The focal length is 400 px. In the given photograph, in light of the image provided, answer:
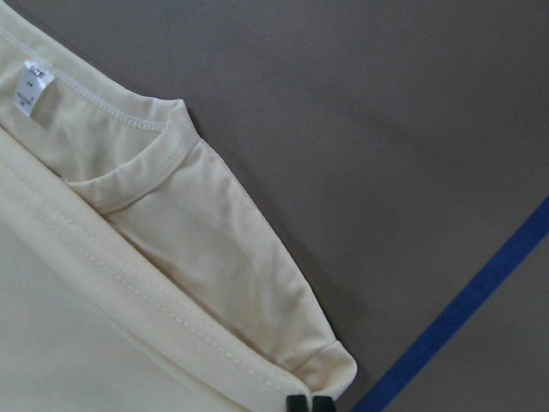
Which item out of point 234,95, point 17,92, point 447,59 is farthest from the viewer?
point 17,92

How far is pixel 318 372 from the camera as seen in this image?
0.178 m

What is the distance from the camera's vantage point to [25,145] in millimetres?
223

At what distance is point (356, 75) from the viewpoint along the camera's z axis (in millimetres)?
183

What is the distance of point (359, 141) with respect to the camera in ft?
0.603

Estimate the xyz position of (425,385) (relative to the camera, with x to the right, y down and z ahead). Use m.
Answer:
(0.069, 0.083, 0.182)

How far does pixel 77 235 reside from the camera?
201mm

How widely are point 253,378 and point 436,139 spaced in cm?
13.1

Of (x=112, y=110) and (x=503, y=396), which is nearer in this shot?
(x=503, y=396)

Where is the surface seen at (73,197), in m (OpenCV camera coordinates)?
(-0.107, -0.004, 0.209)

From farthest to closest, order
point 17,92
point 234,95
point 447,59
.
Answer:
1. point 17,92
2. point 234,95
3. point 447,59

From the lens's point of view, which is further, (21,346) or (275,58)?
(21,346)

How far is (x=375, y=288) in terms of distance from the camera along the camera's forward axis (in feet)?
0.607

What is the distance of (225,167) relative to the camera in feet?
0.649

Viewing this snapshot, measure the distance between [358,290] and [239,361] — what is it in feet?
0.206

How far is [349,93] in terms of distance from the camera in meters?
0.184

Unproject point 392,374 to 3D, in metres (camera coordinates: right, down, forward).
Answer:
(0.054, 0.079, 0.185)

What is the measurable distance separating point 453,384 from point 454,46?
151 millimetres

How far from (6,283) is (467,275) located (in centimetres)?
24.3

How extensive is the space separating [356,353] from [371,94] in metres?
0.121

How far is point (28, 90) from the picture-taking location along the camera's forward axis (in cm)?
22.0

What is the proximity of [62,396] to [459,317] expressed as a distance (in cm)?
20.8

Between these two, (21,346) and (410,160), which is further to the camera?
(21,346)
